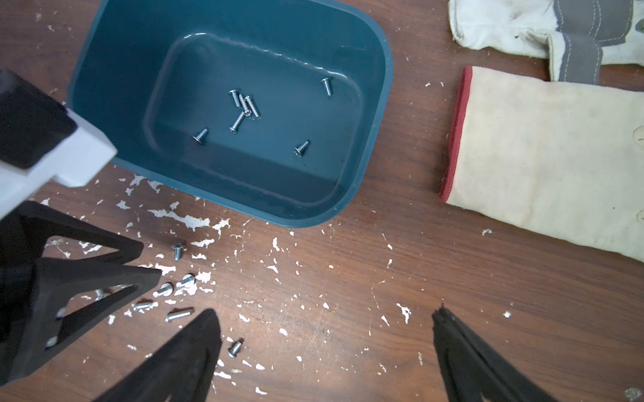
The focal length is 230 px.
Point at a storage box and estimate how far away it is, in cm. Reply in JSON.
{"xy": [115, 87], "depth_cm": 20.3}
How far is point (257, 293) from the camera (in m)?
0.22
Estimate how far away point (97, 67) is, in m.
0.19
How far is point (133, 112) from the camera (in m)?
0.23
